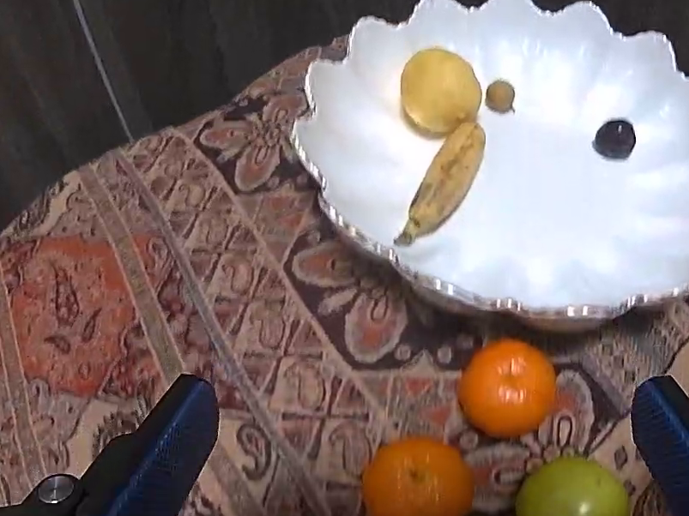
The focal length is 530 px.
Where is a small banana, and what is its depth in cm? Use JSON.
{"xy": [444, 185], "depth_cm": 30.2}
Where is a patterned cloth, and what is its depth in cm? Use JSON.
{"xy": [103, 302], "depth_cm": 28.4}
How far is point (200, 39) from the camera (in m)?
0.414
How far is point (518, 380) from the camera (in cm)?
22.9
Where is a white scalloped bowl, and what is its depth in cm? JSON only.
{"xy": [671, 250], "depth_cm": 28.8}
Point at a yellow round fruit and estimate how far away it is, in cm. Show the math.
Pixel: (439, 91)
Opposite edges: (401, 109), (473, 73)
Size in pixels = sqrt((473 - 401)**2 + (109 - 73)**2) = 80 px
Actual size ~ 5.5 cm
Depth = focal length * actual size / size in pixels = 530 * 5.5 / 80 = 36.4 cm
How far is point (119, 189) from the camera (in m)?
0.345
